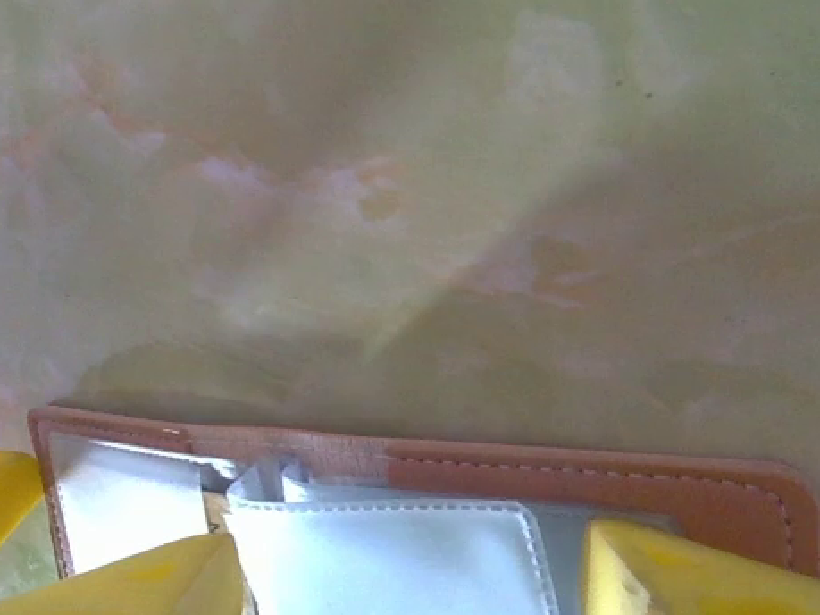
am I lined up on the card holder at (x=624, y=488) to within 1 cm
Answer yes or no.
no

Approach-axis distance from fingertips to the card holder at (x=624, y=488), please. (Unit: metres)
Roughly 0.005 m.

